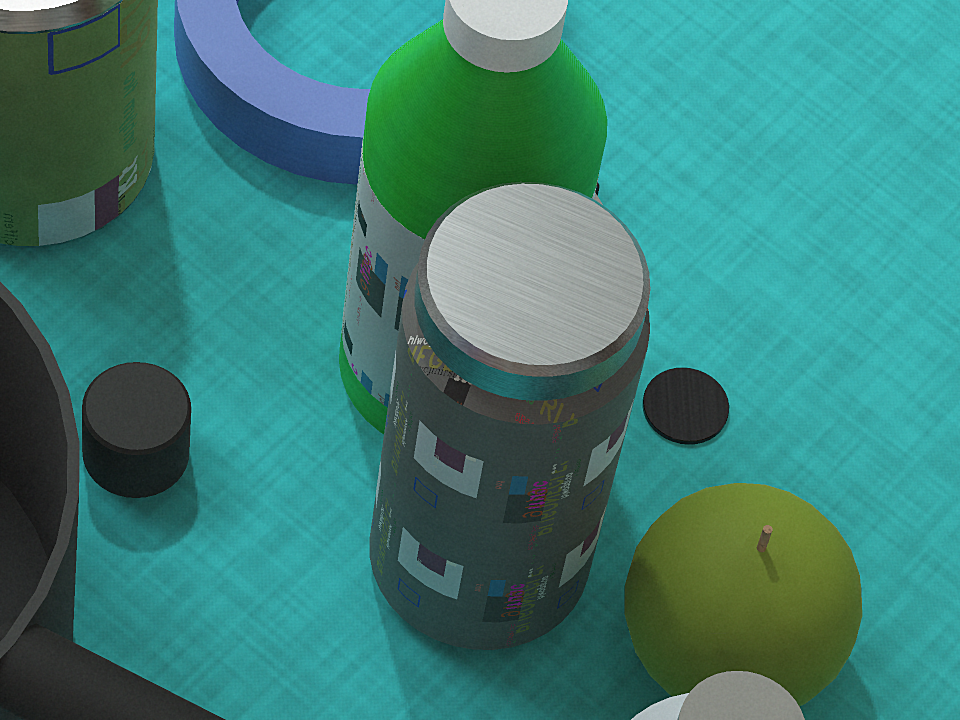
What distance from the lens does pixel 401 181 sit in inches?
33.44

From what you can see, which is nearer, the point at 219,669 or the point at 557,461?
the point at 557,461

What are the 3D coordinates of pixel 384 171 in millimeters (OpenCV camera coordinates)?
(-25, -48, 854)

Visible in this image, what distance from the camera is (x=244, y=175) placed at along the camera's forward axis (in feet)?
3.254

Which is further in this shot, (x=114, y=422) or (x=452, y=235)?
(x=114, y=422)

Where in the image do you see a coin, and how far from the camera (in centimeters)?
[685,405], 96.1 centimeters

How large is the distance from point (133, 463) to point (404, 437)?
4.02 inches

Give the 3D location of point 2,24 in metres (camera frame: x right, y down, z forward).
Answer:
(-0.126, -0.089, 0.879)

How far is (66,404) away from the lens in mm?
833

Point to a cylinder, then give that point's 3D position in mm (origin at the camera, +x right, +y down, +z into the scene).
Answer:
(136, 429), at (-94, 19, 911)

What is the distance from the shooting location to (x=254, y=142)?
3.250ft

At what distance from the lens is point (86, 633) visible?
0.906 metres

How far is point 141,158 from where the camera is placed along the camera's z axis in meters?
0.966

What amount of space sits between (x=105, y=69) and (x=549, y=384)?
184 millimetres

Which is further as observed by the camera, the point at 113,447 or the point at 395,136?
the point at 113,447

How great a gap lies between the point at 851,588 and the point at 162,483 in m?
0.194

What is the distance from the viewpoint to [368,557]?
92.7 cm

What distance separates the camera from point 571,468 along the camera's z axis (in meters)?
0.831

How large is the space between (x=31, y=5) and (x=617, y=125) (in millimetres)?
211
